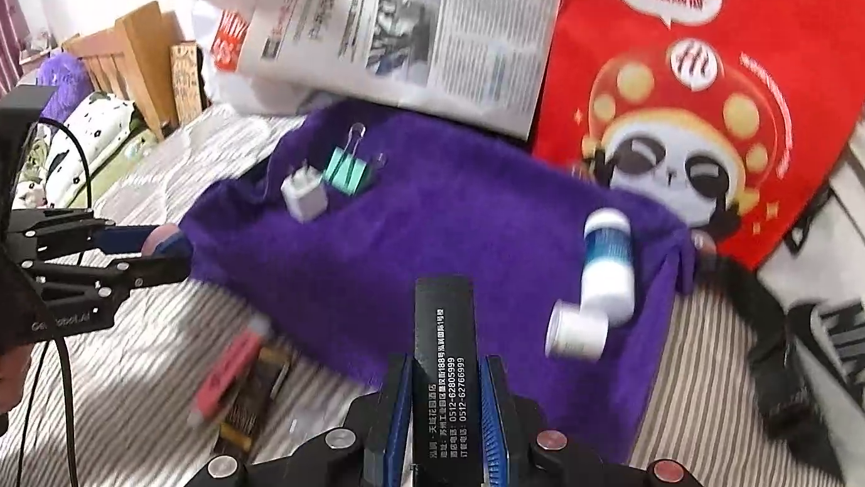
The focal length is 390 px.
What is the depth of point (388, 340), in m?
0.232
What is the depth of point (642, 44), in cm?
20.0
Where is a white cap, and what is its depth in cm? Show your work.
Position in the image: (575, 334)
Endpoints: (571, 357), (582, 310)
Size in pixels = sqrt((582 - 571)^2 + (357 - 310)^2) = 48 px
Physical size ≈ 2.8 cm
Depth = focal length * physical size / size in pixels = 390 * 2.8 / 48 = 22.8 cm
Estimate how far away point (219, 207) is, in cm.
26.5
